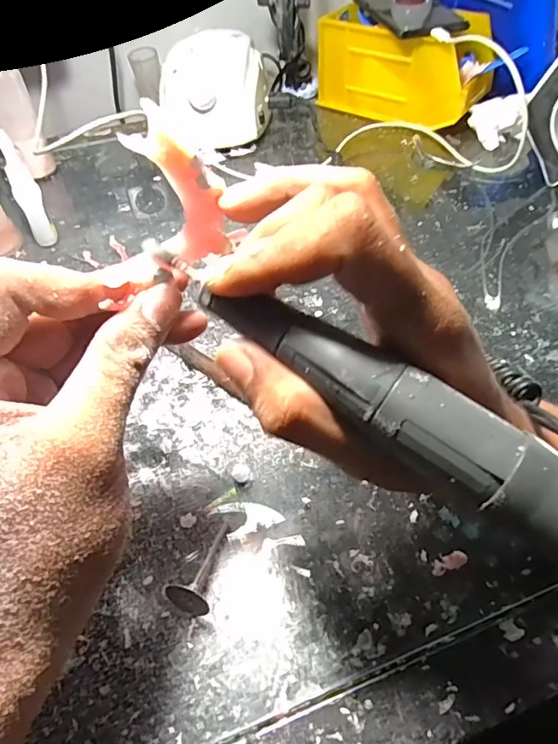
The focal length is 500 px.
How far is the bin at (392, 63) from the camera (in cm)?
54.6
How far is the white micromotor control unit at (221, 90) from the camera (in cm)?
51.7
